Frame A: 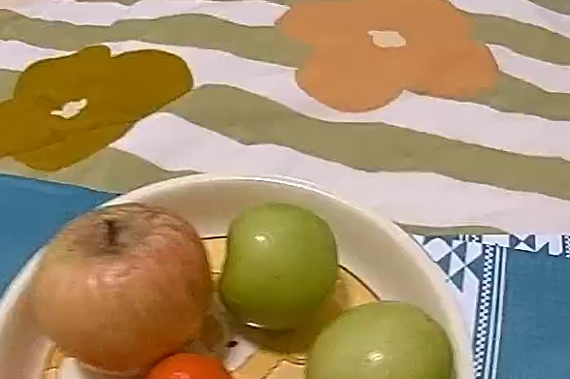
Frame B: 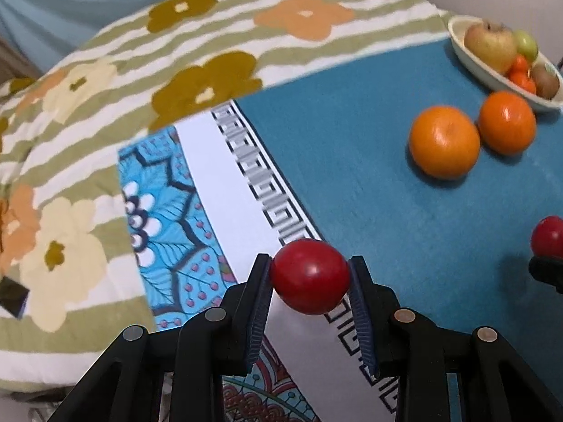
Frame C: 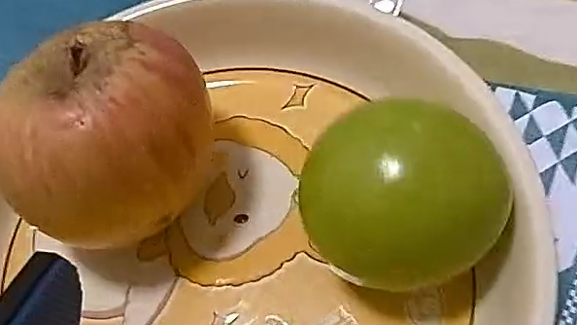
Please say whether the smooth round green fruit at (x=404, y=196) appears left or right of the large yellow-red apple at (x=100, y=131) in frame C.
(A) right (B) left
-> A
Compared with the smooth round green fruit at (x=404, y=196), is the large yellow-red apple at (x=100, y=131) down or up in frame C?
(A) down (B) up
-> B
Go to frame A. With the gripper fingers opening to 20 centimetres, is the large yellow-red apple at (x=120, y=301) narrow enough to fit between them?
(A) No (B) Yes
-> B
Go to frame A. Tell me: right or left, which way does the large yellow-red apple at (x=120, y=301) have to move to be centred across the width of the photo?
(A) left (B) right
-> B
